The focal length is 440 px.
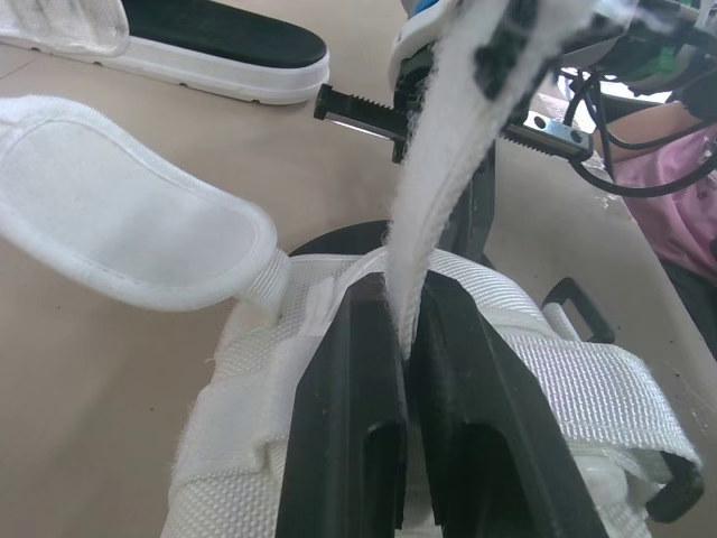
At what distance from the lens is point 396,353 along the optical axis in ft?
0.21

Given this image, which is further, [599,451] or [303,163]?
[303,163]

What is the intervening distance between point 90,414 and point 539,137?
18.9 centimetres

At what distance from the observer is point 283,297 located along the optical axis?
0.417 feet

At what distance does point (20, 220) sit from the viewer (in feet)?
0.34

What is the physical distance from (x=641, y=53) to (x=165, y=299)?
264mm

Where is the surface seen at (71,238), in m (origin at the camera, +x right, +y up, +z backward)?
(-0.074, 0.008, -0.111)

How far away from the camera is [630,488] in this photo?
0.09 meters

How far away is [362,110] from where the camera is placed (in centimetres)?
18.9

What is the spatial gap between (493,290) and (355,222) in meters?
0.12

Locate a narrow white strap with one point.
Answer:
(443, 167)

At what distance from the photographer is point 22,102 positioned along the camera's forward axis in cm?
10.7

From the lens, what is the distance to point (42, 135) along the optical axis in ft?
0.35

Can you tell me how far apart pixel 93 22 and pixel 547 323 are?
0.27m

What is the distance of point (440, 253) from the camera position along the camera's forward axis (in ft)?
0.43

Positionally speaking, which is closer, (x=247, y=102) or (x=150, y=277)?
(x=150, y=277)

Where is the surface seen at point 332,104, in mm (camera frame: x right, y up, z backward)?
(-12, 69, -185)

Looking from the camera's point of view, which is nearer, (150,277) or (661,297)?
(150,277)
